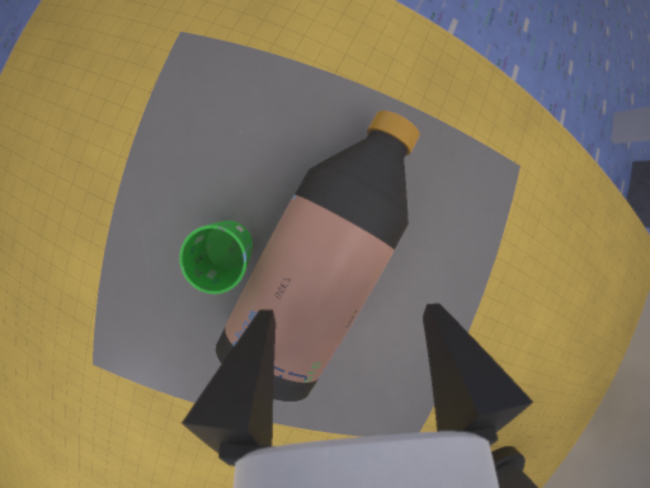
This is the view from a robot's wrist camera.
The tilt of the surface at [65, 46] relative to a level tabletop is 0°.
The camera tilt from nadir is 12°.
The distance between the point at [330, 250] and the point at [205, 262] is 8.7 cm.
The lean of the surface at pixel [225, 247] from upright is 90°.
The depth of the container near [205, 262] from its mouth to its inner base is 5.4 cm.
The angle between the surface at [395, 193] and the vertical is 52°.
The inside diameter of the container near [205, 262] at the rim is 3.2 cm.
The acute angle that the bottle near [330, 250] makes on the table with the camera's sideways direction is 61°.
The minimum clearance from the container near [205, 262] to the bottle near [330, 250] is 0.4 cm.
